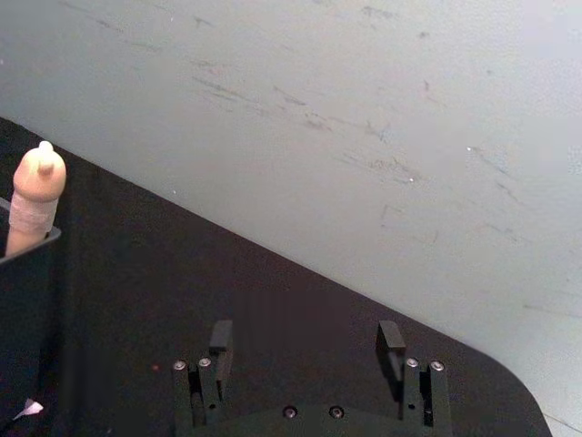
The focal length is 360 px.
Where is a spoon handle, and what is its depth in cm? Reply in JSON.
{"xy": [36, 192], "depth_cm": 14.0}
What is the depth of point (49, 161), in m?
0.14
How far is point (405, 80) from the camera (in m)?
0.36
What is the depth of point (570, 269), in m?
0.38
